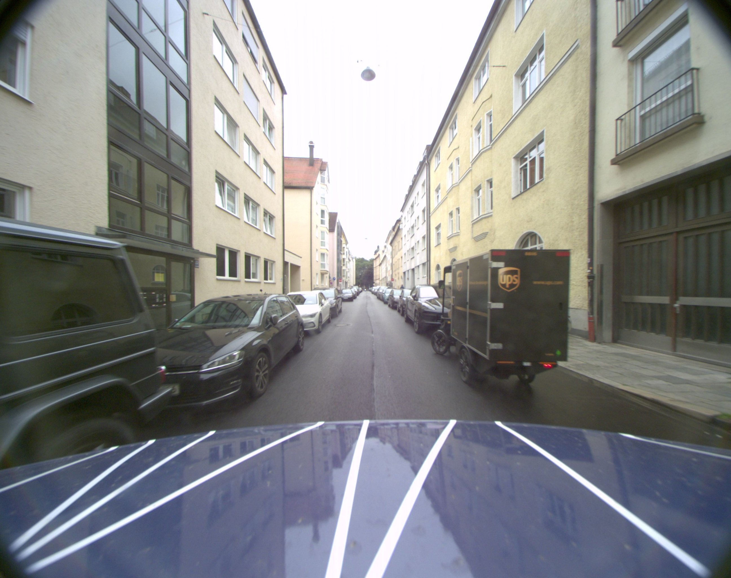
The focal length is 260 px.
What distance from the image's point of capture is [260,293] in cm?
1201

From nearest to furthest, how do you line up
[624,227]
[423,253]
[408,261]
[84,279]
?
[84,279] → [624,227] → [423,253] → [408,261]

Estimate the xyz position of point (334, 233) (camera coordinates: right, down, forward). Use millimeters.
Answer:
(-5936, -10494, 46583)

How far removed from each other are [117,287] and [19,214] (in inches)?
313

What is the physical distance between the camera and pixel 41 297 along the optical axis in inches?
317

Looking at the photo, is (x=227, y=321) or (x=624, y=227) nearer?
(x=227, y=321)

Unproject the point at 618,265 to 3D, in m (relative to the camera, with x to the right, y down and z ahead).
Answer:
(6.27, -0.66, 6.39)

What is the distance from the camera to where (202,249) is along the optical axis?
347 inches

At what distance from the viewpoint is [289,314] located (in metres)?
5.96

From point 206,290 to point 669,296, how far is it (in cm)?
1242

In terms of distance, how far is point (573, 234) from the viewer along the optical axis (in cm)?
728

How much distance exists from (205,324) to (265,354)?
196cm

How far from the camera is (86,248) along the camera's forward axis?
17.0 feet

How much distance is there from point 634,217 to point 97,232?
1203cm

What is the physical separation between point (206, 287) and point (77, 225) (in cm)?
418

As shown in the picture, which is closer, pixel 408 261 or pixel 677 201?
pixel 677 201

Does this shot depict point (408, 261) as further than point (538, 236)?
Yes

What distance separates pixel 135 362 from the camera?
2048 mm

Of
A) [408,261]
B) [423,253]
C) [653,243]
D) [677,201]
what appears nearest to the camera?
[677,201]

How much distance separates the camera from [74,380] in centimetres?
163

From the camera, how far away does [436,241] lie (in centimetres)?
2222

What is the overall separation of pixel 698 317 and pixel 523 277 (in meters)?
4.94

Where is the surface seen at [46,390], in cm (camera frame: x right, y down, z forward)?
(-180, 55, 144)
